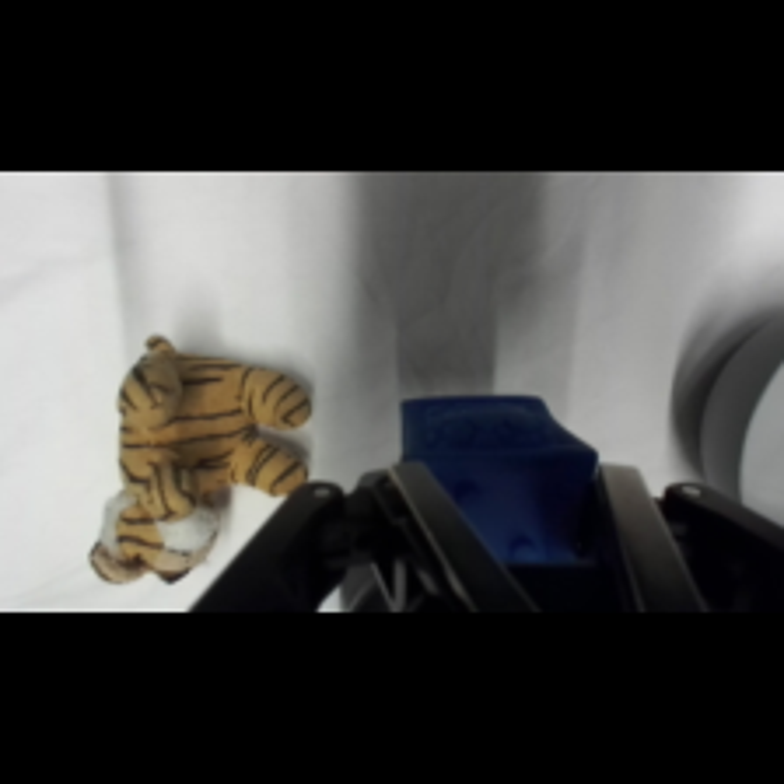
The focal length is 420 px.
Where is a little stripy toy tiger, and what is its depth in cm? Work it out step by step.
Location: (190, 435)
Edges: (190, 567), (226, 360)
Size in the image = sqrt((226 - 190)**2 + (567 - 360)**2) = 210 px
Physical size ~ 11.2 cm
Distance from the camera = focal length * physical size / size in the image = 420 * 11.2 / 210 = 22.4 cm
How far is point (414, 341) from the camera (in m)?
0.25
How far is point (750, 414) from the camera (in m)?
0.20
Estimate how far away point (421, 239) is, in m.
0.24
